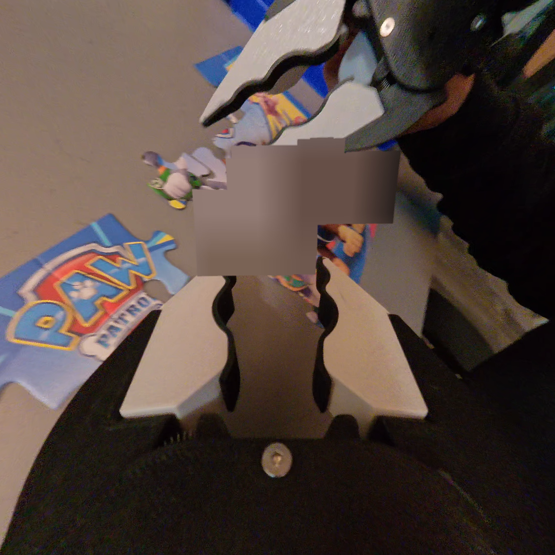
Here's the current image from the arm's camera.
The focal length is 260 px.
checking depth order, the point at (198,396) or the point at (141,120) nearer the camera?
point at (198,396)
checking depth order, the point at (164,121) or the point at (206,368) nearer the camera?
point at (206,368)
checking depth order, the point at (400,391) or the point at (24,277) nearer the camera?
point at (400,391)
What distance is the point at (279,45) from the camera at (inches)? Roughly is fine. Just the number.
6
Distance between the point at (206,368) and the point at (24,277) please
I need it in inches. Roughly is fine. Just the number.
5
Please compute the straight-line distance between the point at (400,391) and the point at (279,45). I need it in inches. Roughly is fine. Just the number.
7
